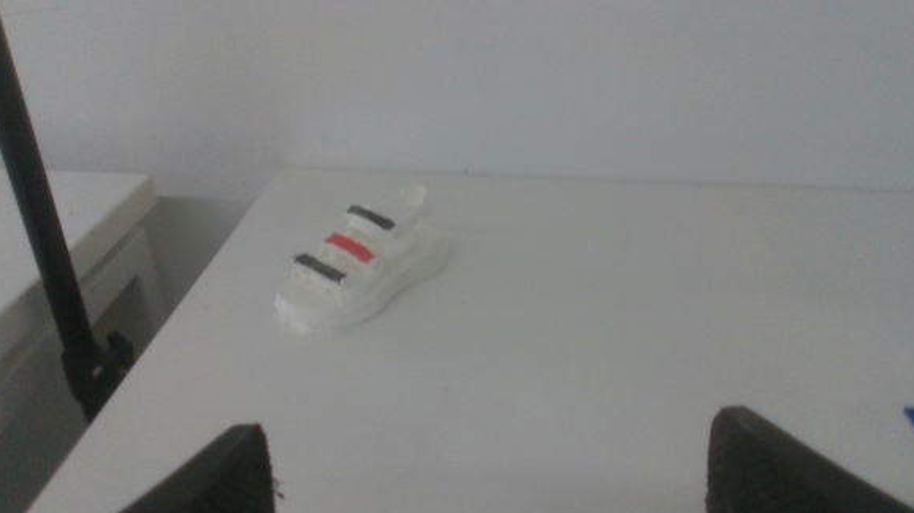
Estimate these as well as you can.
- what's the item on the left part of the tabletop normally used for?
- wearing on a foot
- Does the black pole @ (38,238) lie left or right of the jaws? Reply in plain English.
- To bring the tool in line with the black pole @ (38,238), nudge it left.
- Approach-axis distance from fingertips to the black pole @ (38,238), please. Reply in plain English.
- The fingertips would come level with the black pole @ (38,238) after a forward move of 316 millimetres.
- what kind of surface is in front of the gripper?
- It's a plain white, flat tabletop up against a pale wall.
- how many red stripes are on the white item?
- one
